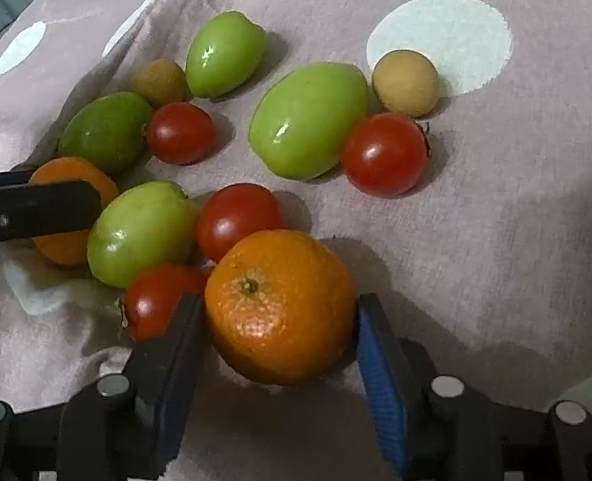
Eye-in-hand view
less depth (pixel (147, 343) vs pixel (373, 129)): pixel (147, 343)
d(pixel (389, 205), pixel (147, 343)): 9 cm
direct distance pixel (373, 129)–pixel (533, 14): 11 cm
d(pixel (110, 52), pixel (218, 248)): 14 cm
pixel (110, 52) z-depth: 20 cm
